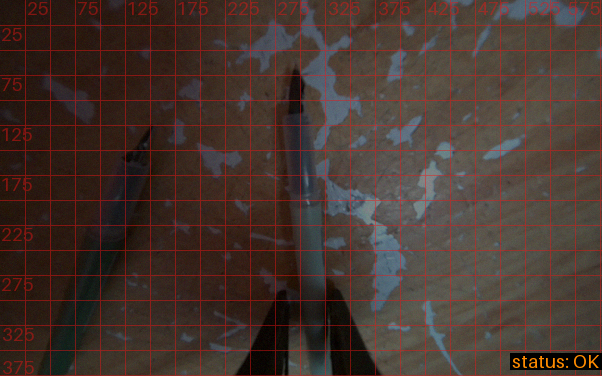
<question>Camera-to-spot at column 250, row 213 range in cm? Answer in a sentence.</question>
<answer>It's roughly 8.6 centimeters from the lens.</answer>
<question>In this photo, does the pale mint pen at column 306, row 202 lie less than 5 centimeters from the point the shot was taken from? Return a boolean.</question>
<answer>false</answer>
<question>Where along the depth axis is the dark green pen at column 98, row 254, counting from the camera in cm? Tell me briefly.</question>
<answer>8.0 centimeters from the camera.</answer>
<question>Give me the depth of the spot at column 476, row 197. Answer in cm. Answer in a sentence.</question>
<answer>That's 8.7 centimeters.</answer>
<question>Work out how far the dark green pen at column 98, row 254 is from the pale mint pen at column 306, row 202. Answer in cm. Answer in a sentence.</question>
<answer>It's about 8.1 centimeters.</answer>
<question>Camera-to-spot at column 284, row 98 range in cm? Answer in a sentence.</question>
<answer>It's 7.7 centimeters away.</answer>
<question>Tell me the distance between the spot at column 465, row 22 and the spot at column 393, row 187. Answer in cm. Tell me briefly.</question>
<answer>~5.9 centimeters</answer>
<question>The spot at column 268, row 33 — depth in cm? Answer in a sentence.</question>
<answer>I'd estimate 7.3 centimeters.</answer>
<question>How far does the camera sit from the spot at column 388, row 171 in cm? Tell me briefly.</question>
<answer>About 8.4 centimeters from the camera.</answer>
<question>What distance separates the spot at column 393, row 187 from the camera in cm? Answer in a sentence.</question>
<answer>I'd say 8.5 centimeters.</answer>
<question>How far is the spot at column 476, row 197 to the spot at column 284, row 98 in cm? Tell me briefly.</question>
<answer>Approximately 8.6 centimeters.</answer>
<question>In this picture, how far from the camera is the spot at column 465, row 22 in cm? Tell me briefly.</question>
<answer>7.3 centimeters.</answer>
